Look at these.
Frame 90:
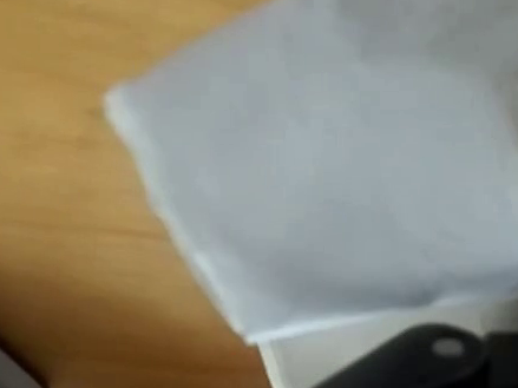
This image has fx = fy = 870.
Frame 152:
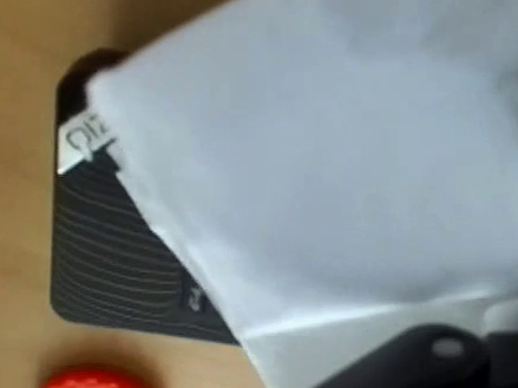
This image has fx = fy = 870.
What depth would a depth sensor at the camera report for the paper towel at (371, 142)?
The paper towel at (371, 142) sits about 0.156 metres away.
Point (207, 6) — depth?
0.178 metres from the camera.
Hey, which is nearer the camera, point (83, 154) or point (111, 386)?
Point (83, 154) is closer to the camera.
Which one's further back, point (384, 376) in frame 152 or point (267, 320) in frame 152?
It's point (267, 320) in frame 152.
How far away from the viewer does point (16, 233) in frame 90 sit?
Maybe 0.289 metres.
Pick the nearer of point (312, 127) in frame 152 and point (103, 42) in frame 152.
Point (312, 127) in frame 152, by the look of it.
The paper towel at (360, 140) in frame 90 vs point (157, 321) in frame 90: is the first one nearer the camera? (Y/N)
Y
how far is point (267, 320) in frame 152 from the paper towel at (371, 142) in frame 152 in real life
Roughly 0.040 metres in a straight line.
